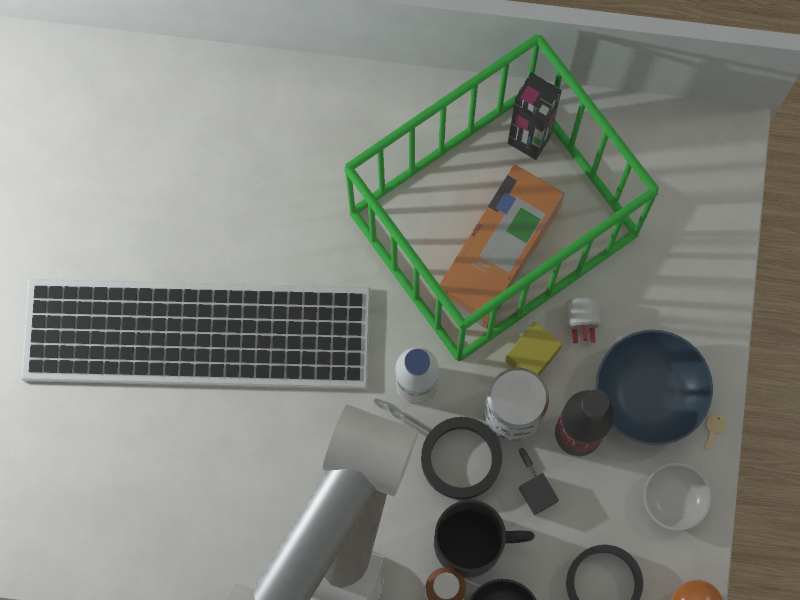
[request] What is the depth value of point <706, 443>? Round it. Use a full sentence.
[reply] Measured from the camera, point <706, 443> is 2.4 m away.
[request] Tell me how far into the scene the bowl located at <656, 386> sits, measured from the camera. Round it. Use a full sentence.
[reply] Along the camera's viewing axis, the bowl located at <656, 386> is 2.4 m out.
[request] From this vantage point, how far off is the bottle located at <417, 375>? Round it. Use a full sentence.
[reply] The distance from the camera to the bottle located at <417, 375> is 2.3 m.
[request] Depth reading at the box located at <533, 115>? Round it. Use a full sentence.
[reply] From the look of it, the box located at <533, 115> is 2.3 m from the camera.
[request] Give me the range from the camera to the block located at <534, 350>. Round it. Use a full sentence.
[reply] Along the camera's viewing axis, the block located at <534, 350> is 2.4 m out.
